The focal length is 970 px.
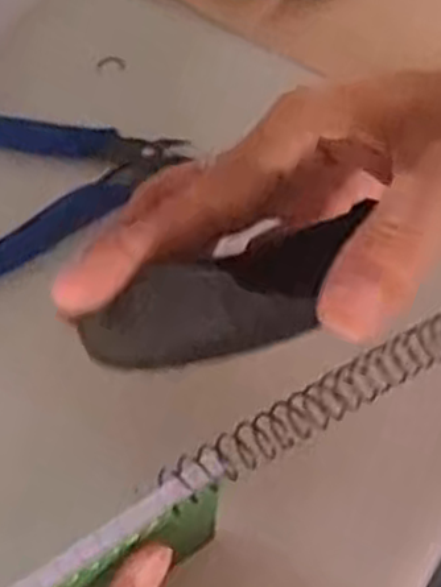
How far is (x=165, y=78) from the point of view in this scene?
42.5 cm

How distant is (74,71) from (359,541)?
23.9 centimetres

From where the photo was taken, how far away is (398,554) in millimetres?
336

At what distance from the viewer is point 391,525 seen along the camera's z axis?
1.115 ft

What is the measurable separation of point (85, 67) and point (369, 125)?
197 mm

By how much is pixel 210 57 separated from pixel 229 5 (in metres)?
0.025

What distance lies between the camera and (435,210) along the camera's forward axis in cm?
25.2

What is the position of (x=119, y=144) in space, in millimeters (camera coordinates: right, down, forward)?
(-42, -61, 398)

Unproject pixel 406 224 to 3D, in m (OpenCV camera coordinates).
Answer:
(0.046, -0.017, 0.250)

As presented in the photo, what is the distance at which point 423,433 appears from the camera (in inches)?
13.78

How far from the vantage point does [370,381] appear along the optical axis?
291 mm

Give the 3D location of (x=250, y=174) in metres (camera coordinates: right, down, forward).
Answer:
(0.008, -0.033, 0.275)

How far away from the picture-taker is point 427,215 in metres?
0.251

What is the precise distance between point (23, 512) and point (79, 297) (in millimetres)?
115

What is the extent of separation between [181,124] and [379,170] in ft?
0.488

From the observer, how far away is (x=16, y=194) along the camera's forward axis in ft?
1.296

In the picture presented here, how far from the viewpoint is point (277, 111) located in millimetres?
280
